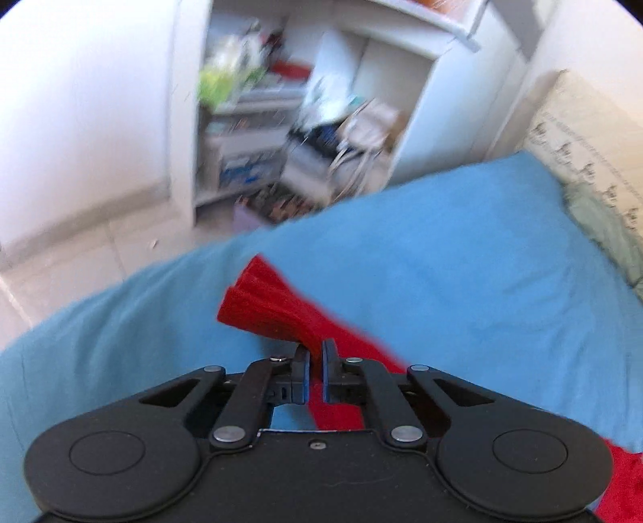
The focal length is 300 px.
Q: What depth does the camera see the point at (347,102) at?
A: Somewhere near 32.7 in.
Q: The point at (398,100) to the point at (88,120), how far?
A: Roughly 33.2 in in a straight line.
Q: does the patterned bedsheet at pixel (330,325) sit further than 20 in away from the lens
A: No patterned bedsheet in view, so I can't say.
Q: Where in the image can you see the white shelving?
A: (289,119)
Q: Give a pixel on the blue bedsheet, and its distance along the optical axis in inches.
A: (442,249), 13.6 in
